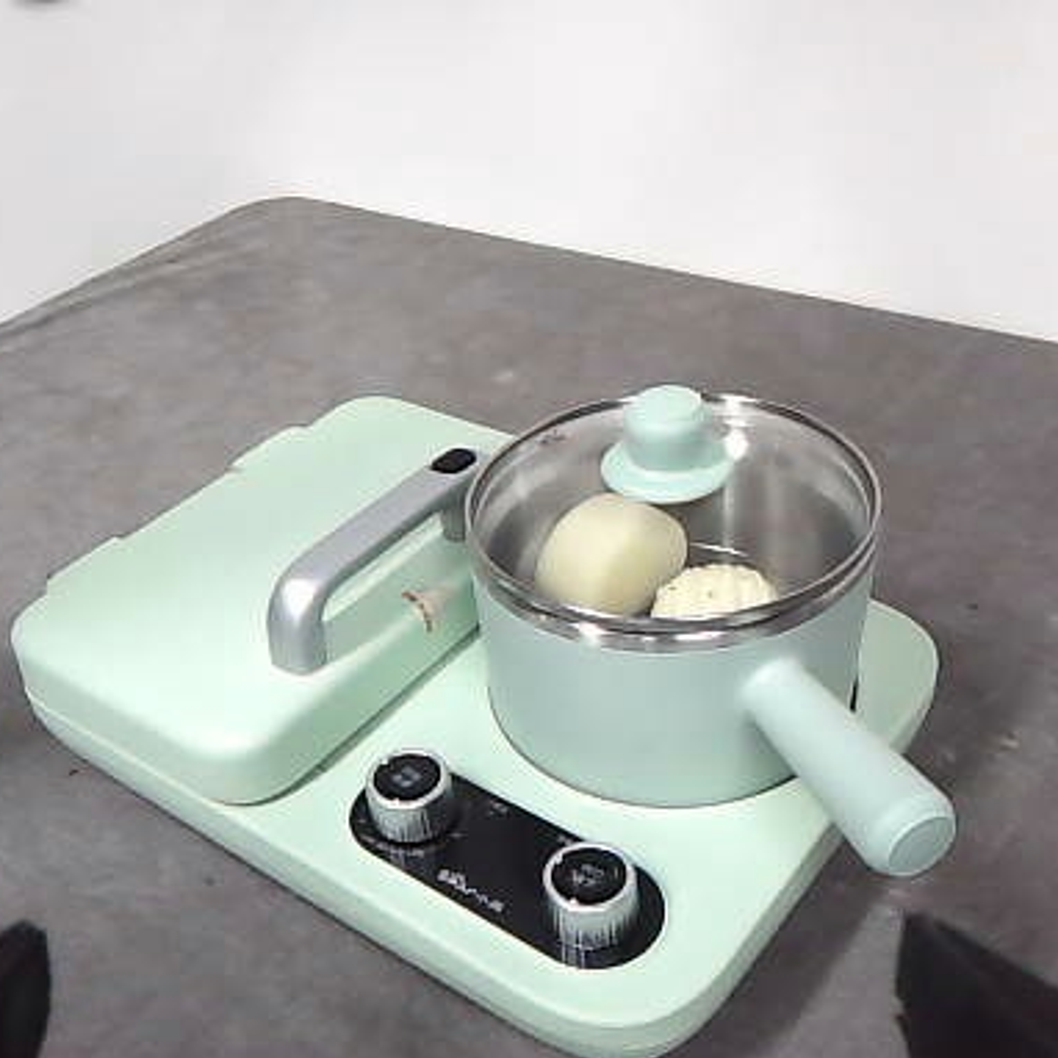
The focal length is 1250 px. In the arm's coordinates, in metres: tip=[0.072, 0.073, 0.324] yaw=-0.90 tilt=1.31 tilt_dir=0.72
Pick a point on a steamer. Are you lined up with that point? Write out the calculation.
Steamer: pixel (652, 696)
Going straight down, the gripper lands: below the image
Error right in the image ≈ 0.038 m
Error up in the image ≈ 0.265 m
Image right, in the arm's axes = (cos(yaw), sin(yaw)) = (cos(-0.90), sin(-0.90)) = (0.622, -0.783)
Image up, in the arm's axes = (-sin(yaw), cos(yaw)) = (0.783, 0.622)
Move = error right × image right + error up × image up = 0.038 × (0.622, -0.783) + 0.265 × (0.783, 0.622) = (0.231, 0.135) m
Target = tip + move = (0.072, 0.073) + (0.231, 0.135) = (0.303, 0.208) m
Length of the move = √(0.231² + 0.135²) = 0.268 m
Lined up (within 0.02 m)? 0.268 ≥ 0.02, so no
